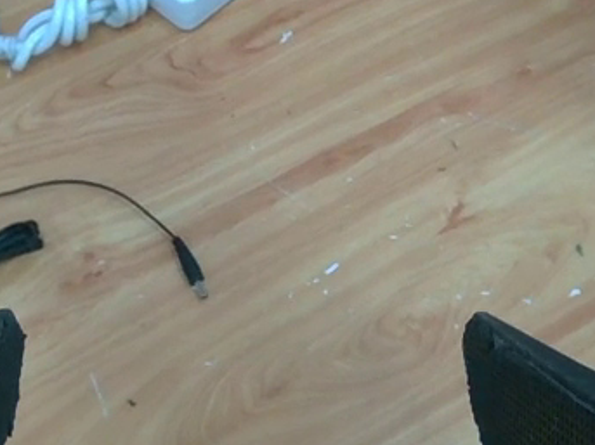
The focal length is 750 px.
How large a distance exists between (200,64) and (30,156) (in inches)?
4.43

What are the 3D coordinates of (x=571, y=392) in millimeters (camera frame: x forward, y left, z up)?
(105, -37, -23)

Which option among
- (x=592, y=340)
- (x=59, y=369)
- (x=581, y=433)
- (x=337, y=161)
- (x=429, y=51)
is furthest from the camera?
(x=429, y=51)

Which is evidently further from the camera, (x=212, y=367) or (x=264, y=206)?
(x=264, y=206)

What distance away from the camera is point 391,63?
454 millimetres

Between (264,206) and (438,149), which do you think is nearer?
(264,206)

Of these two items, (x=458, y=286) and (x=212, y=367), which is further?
(x=458, y=286)

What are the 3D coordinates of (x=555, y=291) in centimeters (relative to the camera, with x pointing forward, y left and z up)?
(39.6, -13.2, -3.6)

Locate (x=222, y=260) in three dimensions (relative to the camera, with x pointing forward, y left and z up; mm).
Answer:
(387, 39, -20)

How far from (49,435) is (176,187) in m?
0.143

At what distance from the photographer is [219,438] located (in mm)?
346

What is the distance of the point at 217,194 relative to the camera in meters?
0.403

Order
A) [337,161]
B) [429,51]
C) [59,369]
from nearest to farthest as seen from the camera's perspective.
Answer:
[59,369], [337,161], [429,51]

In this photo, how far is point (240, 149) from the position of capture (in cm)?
41.8

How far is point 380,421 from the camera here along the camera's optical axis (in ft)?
1.171

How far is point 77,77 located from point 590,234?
30.0 cm

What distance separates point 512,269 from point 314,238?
0.342 feet

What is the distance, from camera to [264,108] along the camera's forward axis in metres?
0.431

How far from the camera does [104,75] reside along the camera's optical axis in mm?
432

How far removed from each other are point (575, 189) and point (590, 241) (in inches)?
1.24

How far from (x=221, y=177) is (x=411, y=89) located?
4.98 inches

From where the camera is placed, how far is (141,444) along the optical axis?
0.341m

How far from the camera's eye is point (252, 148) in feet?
1.372
